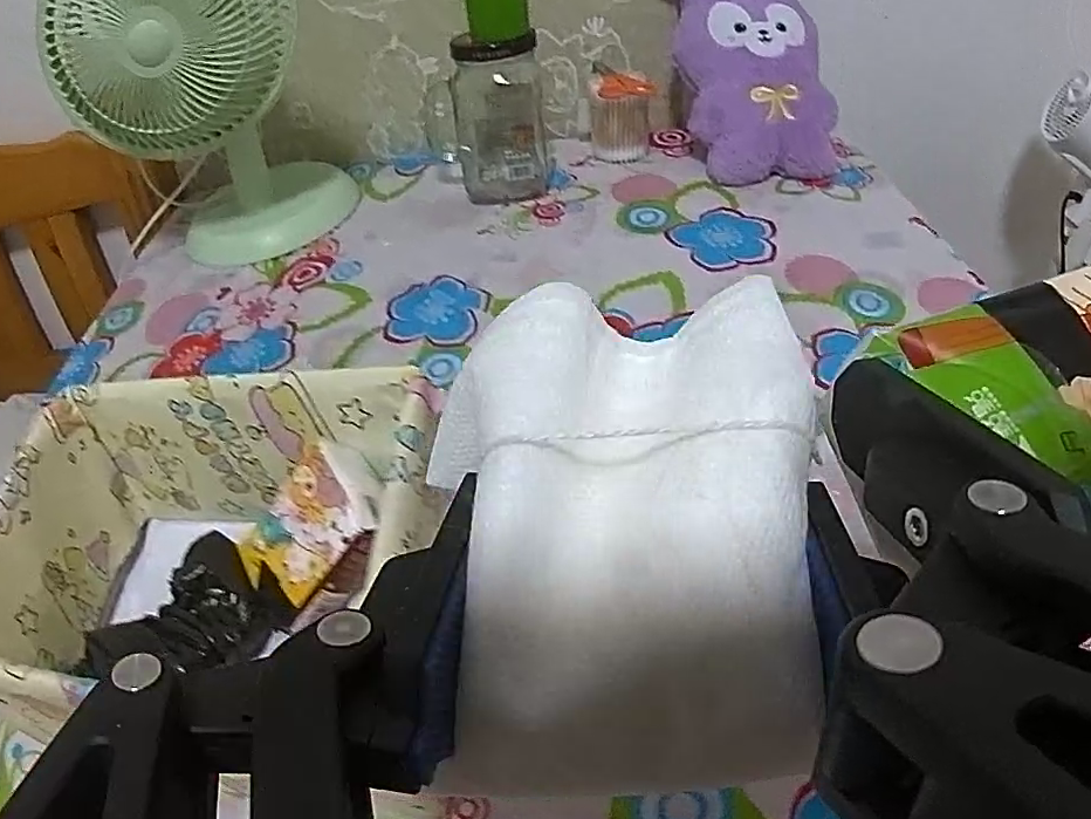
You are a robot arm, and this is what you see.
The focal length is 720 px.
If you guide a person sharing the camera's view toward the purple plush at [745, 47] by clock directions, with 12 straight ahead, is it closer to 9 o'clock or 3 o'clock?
3 o'clock

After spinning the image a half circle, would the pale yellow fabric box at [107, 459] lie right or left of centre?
right

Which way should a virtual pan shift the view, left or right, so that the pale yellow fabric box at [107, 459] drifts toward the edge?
right

